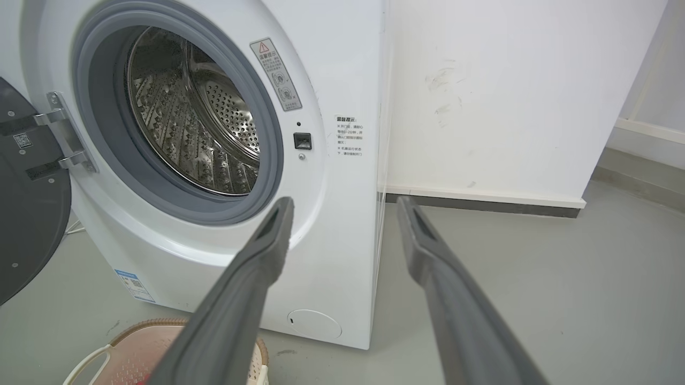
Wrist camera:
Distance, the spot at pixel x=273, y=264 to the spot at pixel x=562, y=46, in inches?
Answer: 36.7 inches.
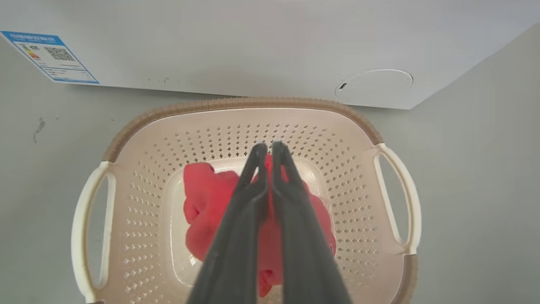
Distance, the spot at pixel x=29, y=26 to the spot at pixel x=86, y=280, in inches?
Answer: 11.2 inches.
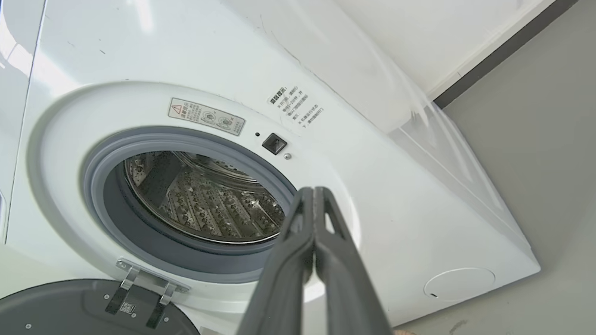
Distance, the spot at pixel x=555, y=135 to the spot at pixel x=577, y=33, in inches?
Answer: 11.5 inches.
